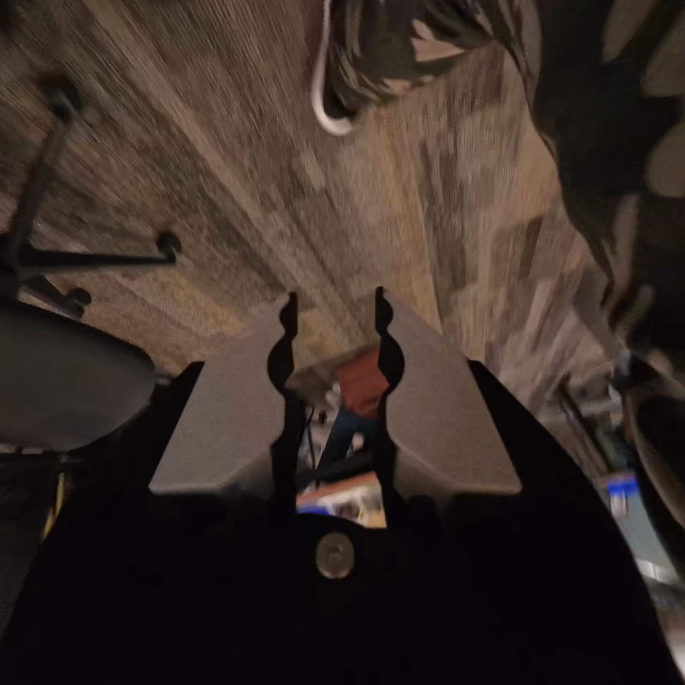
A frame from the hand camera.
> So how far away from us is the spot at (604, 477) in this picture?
I'd say 3.316 metres.
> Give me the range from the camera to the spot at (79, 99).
Around 0.629 metres.
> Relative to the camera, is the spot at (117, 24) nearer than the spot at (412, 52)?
no
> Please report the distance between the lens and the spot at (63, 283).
1.023 metres.
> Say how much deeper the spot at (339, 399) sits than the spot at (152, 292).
Approximately 1.079 metres.
